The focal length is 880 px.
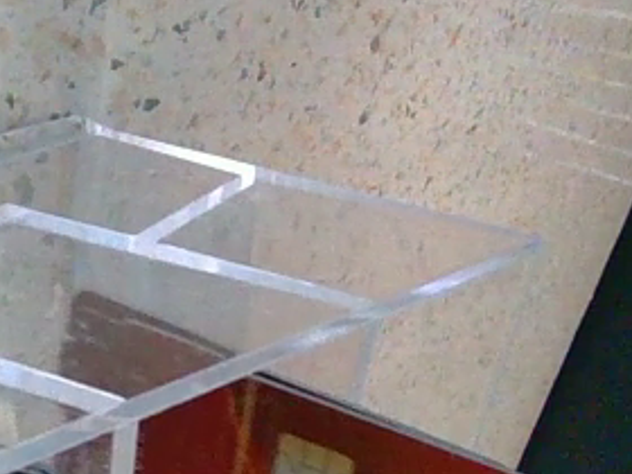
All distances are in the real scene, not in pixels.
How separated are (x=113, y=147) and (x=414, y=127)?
0.394 feet

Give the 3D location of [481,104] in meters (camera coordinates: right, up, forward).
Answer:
(0.048, 0.038, 0.277)

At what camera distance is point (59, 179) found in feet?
0.39

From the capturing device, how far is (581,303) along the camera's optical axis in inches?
21.87

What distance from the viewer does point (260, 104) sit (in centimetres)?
17.1

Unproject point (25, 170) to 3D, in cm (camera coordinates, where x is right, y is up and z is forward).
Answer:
(-4.0, 0.9, 11.8)

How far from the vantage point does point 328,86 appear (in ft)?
0.63

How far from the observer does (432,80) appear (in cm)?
23.7

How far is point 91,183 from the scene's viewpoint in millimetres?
120

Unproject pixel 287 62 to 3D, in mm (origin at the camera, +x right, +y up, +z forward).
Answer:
(-6, 33, 175)

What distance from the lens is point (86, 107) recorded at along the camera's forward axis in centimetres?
13.1

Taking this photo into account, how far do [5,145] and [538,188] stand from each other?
0.919ft

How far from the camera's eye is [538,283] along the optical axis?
435 millimetres

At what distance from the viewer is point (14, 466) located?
67mm
